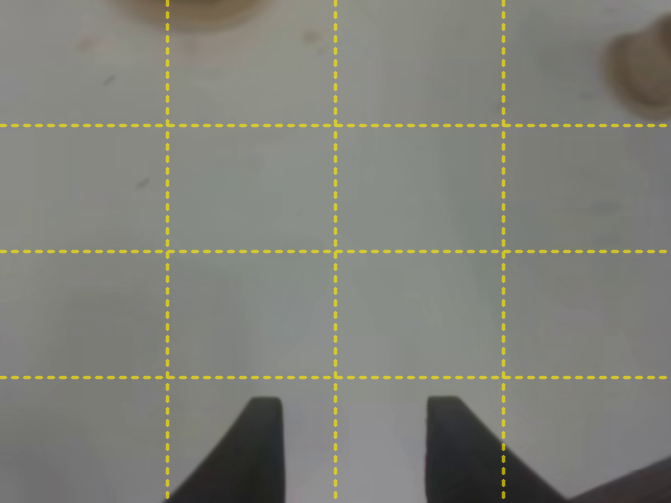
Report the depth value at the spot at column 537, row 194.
The distance between the camera and the spot at column 537, row 194 comes out to 0.269 metres.
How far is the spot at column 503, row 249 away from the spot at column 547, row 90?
As the crow flies, the spot at column 503, row 249 to the spot at column 547, row 90 is 0.097 metres.
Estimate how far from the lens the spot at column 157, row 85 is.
The distance from the camera to the spot at column 157, row 85 is 0.253 metres.
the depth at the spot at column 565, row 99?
The picture puts the spot at column 565, row 99 at a depth of 0.287 metres.
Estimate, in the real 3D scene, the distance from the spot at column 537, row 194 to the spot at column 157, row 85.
The spot at column 537, row 194 and the spot at column 157, row 85 sit about 0.198 metres from each other.
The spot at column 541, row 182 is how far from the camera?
In this image, the depth of the spot at column 541, row 182 is roughly 0.271 metres.
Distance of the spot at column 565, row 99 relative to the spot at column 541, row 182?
The direct distance between the spot at column 541, row 182 and the spot at column 565, row 99 works out to 0.054 metres.
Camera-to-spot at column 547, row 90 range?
Measured from the camera, the spot at column 547, row 90 is 0.287 metres away.
